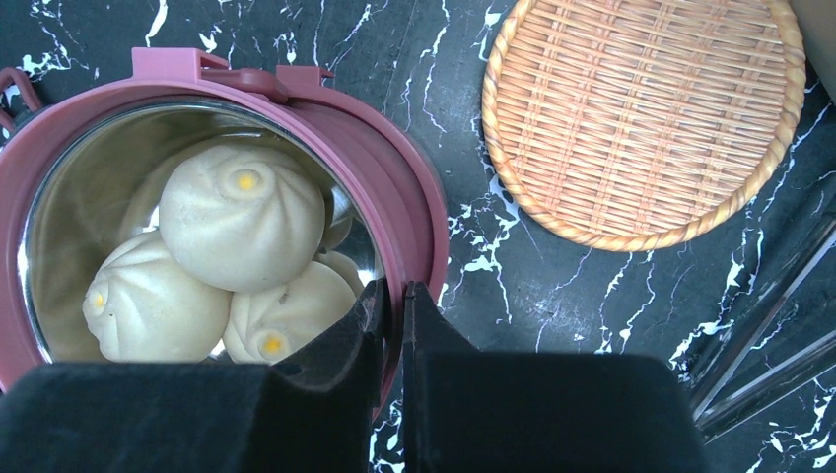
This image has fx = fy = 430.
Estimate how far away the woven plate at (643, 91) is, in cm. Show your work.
Real span ≈ 17.5 cm
Edge pixels: (483, 125), (795, 125)
Span in the image = 795 − 483 = 312 px
Depth = focal length × real span ÷ span in the image = 430 × 17.5 ÷ 312 = 24.1 cm
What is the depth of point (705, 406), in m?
0.282
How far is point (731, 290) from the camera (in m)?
0.284
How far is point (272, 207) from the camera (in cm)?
14.2
